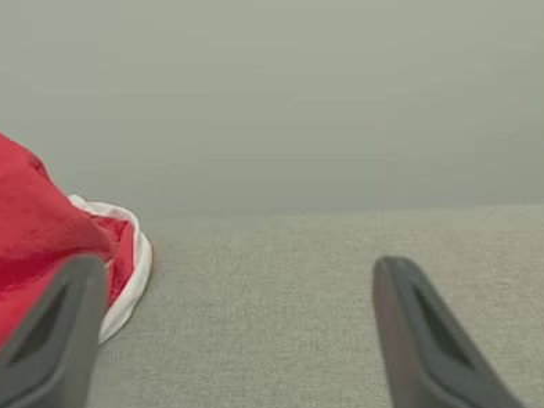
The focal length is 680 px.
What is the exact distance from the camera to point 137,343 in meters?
0.365

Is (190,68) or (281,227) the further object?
(190,68)

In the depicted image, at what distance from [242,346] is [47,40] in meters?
0.541

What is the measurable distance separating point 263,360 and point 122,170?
1.730 feet

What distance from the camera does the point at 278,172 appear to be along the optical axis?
2.694 feet

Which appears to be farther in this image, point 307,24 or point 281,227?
point 307,24

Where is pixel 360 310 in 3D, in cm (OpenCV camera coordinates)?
(5.0, 6.0, 37.9)

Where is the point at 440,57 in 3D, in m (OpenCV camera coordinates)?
(0.184, -0.160, 0.767)

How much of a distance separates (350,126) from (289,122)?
2.76 inches

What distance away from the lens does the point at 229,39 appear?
0.761 metres

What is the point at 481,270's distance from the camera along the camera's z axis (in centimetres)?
41.3

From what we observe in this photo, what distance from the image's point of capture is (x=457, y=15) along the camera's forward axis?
0.750 metres

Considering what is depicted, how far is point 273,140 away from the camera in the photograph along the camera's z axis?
0.806m

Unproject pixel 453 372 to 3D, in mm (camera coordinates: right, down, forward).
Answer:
(22, 21, 83)

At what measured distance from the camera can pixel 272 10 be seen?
2.458ft

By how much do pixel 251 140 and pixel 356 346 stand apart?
0.485 metres

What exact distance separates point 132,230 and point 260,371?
0.153 metres

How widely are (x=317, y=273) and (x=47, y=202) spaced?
17.4 cm

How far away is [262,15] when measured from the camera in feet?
2.466

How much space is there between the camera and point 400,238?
0.464 metres
